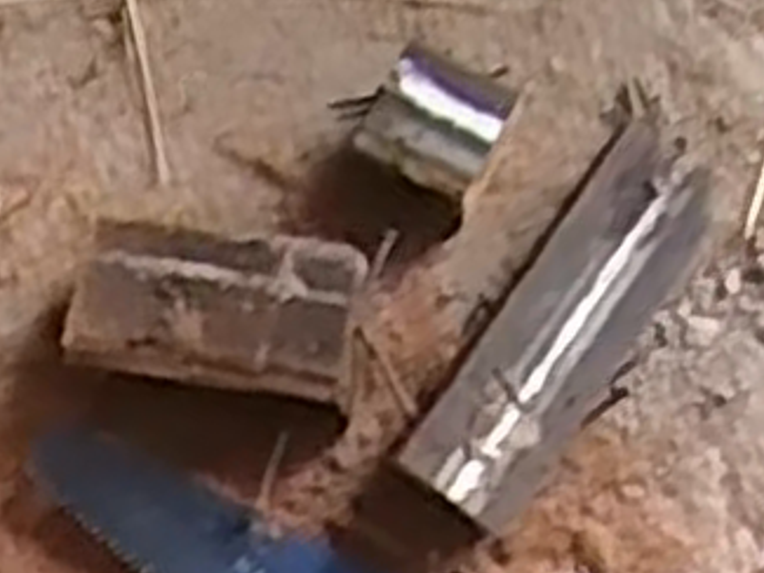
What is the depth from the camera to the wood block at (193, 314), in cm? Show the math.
Edges: (71, 289), (353, 330)
True size across the line of sight ≈ 10.8 cm
Apparent size = √((353 - 71)² + (330 - 289)²) = 285 px
Focal length ≈ 1780 px
Distance = focal length × true size / apparent size = 1780 × 10.8 / 285 = 67.5 cm
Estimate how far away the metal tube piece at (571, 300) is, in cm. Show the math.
Edges: (686, 159), (449, 505)
True size across the line of sight ≈ 16.0 cm
Apparent size = √((686 - 449)² + (505 - 159)²) = 419 px
Distance = focal length × true size / apparent size = 1780 × 16.0 / 419 = 68.0 cm
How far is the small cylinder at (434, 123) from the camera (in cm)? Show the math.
Edges: (357, 98), (489, 160)
True size across the line of sight ≈ 5.7 cm
Apparent size = √((489 - 357)² + (160 - 98)²) = 146 px
Distance = focal length × true size / apparent size = 1780 × 5.7 / 146 = 69.5 cm
